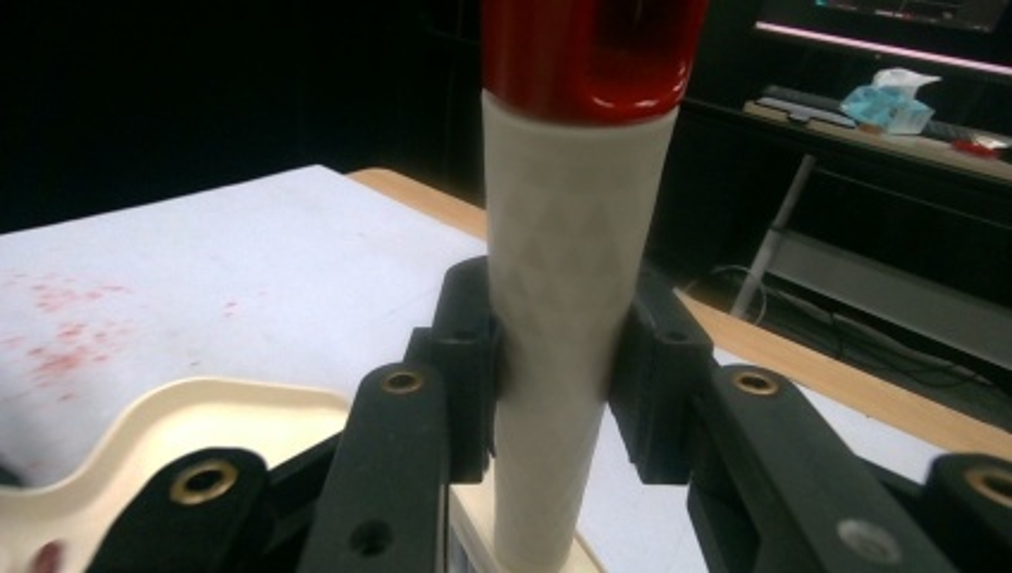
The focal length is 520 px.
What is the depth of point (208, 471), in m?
0.060
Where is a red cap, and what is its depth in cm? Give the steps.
Position in the image: (590, 46)
Endpoints: (483, 63), (690, 63)
Span in pixels = 690 − 483 = 207 px
True span ≈ 2.4 cm
Distance from the camera = focal length × true span / span in pixels = 520 × 2.4 / 207 = 6.0 cm
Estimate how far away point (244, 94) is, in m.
1.196
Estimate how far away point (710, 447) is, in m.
0.073
